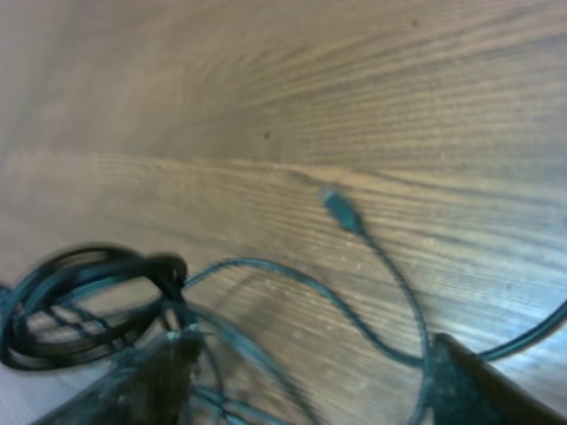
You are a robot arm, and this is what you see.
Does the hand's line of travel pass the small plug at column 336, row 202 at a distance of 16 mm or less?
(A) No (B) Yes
A
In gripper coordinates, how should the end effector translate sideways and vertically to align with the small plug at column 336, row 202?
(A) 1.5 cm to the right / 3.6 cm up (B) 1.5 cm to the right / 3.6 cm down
B
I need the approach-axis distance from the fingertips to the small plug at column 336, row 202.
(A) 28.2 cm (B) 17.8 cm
B
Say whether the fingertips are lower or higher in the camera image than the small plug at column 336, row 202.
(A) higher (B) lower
B
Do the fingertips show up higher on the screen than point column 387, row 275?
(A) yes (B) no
B
